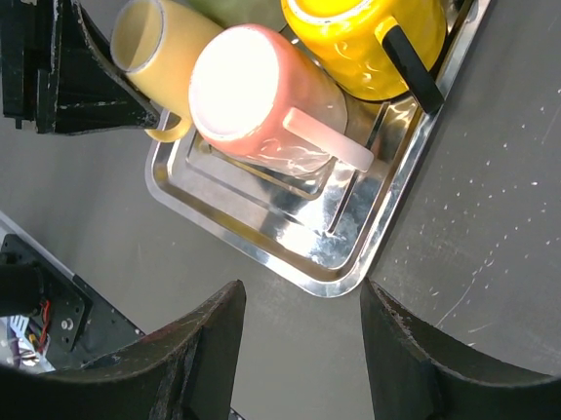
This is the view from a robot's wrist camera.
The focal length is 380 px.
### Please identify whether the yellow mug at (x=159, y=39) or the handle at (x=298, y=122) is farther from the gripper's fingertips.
The yellow mug

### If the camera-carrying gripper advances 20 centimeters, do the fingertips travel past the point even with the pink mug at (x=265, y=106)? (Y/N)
Y

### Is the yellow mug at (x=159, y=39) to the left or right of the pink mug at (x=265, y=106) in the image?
Left

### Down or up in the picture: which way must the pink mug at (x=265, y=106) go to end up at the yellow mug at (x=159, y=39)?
Up

